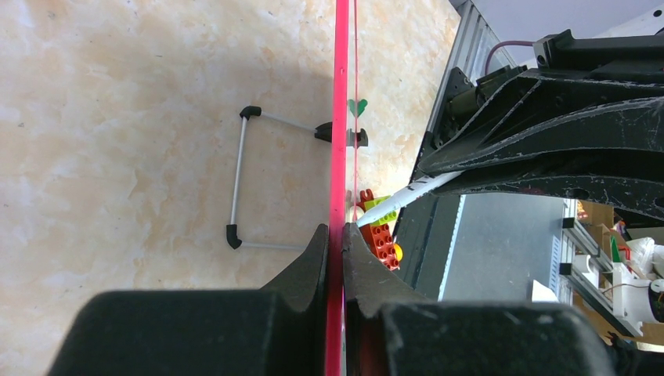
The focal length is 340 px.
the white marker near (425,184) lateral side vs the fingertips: Right.
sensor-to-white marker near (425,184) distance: 20.3 cm.
